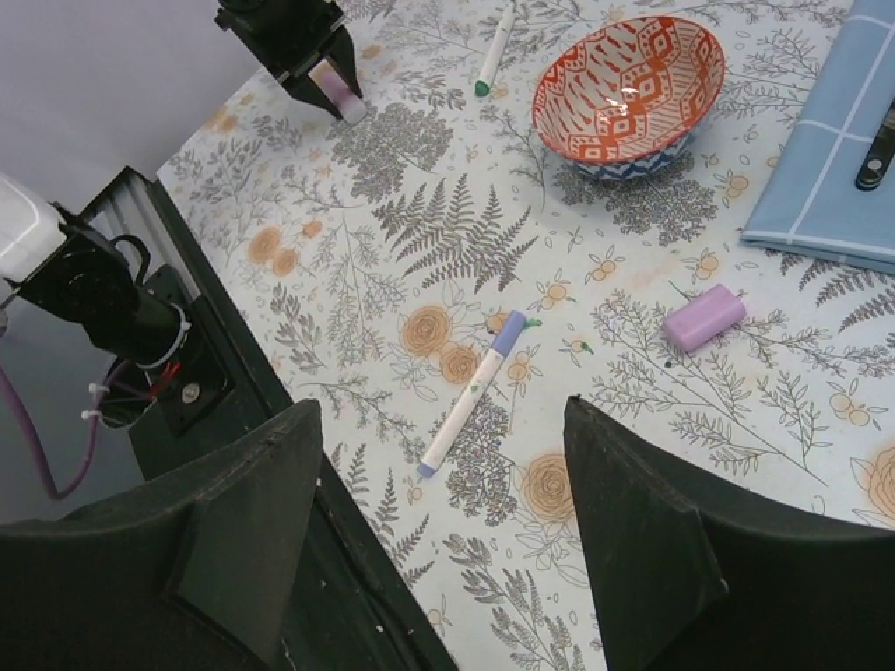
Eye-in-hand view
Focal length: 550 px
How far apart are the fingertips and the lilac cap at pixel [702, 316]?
8.4 inches.
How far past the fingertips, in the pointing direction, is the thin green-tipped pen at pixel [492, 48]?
16.6 inches.
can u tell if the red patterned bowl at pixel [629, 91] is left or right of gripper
Right.
